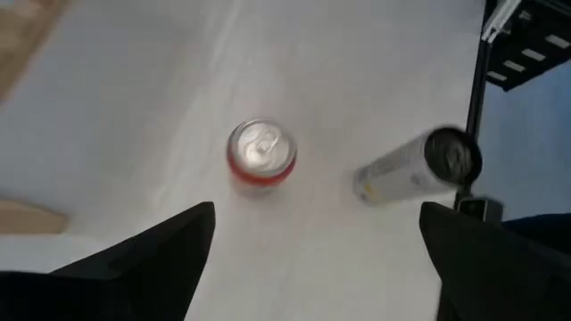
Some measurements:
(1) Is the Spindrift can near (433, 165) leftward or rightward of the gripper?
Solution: right
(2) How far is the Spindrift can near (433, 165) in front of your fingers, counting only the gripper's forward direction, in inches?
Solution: 5.1 inches
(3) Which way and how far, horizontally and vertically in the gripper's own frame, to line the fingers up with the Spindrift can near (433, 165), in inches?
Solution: right 4.4 inches, down 1.1 inches
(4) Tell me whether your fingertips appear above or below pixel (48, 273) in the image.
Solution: above
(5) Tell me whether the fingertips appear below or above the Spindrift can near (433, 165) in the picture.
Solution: below
